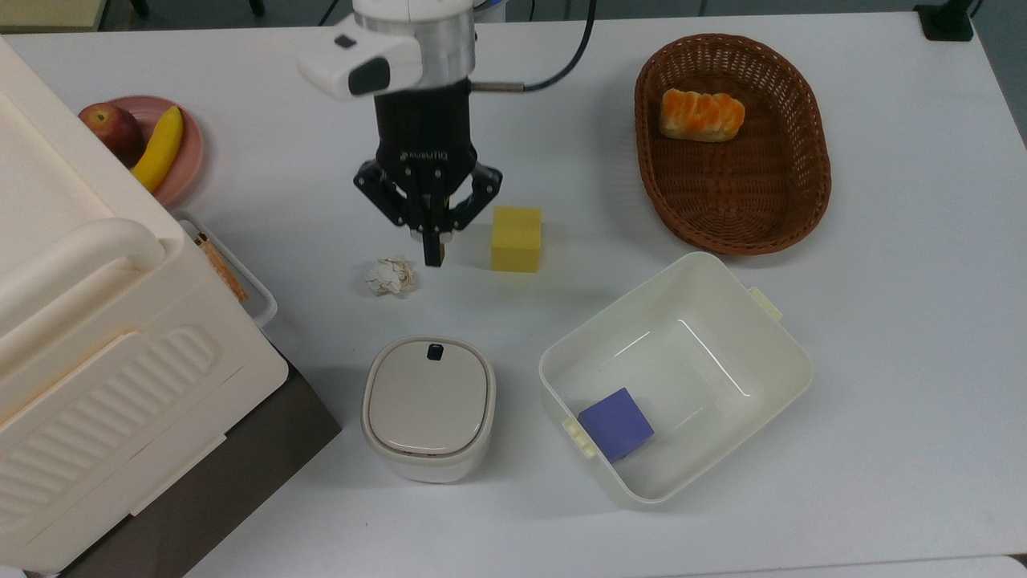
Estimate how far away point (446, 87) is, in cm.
56.6
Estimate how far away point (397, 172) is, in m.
0.600
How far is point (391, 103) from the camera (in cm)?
53.7
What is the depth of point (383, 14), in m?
0.491
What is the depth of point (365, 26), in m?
0.505
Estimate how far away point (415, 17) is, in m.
0.489
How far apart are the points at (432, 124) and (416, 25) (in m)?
0.077
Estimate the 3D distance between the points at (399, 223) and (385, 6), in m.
0.196
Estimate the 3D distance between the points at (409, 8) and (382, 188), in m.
0.173
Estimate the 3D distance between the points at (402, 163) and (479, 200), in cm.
7.1
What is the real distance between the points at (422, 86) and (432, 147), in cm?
4.7
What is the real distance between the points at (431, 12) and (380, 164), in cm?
14.8
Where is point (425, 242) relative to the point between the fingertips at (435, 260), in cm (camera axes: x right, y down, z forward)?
-0.6, -1.5, -2.4
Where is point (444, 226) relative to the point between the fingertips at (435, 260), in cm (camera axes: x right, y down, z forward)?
1.2, -2.8, -3.4
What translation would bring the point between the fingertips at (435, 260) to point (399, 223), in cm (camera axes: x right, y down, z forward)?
-2.8, -3.1, -3.5
